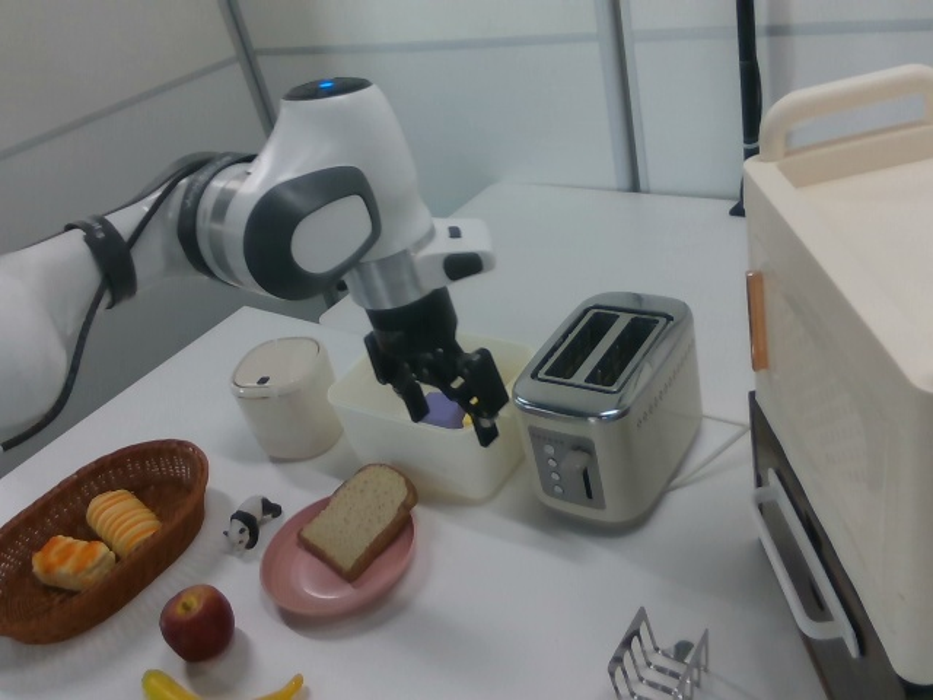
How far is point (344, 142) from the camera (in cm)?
65.2
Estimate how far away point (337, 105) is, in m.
0.645
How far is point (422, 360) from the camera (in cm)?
80.3
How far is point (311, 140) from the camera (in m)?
0.643
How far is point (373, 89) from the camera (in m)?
0.669
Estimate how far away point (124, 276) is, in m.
0.664
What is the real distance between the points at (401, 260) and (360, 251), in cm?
4.8
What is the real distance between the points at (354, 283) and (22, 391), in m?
0.288
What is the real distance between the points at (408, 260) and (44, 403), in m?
0.297
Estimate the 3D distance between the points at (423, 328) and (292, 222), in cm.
17.7
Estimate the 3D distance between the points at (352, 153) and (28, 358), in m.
0.269
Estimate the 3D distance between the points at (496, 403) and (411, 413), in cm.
12.2
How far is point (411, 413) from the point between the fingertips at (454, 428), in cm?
4.7
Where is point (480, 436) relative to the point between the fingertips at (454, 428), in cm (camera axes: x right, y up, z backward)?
2.5, -0.4, 4.4
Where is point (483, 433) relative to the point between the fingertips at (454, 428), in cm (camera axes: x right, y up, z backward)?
2.8, -0.2, 4.3
